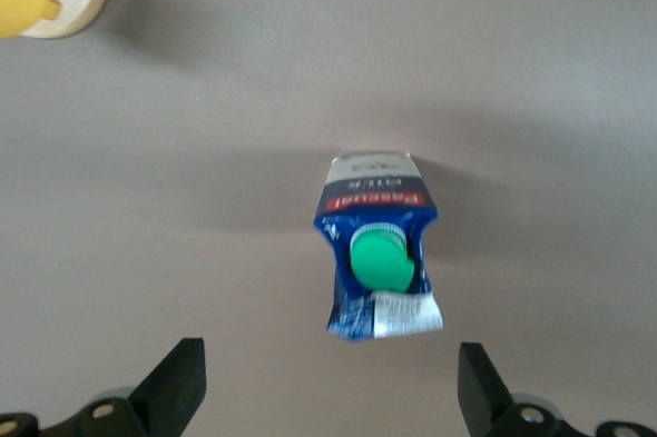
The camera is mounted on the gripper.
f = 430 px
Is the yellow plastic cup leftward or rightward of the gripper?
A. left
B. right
A

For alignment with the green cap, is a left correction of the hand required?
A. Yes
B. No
B

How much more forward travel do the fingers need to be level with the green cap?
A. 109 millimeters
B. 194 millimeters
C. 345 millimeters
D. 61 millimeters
D

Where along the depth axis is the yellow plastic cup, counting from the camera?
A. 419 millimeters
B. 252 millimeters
B

